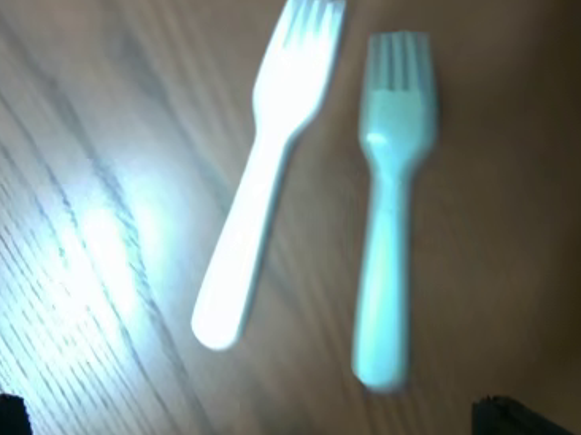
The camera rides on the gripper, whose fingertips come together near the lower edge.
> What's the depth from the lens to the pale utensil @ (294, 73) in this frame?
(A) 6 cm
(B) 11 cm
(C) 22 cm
C
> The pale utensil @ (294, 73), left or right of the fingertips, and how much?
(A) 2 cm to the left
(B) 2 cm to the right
B
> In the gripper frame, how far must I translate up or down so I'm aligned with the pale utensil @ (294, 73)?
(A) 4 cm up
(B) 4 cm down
A
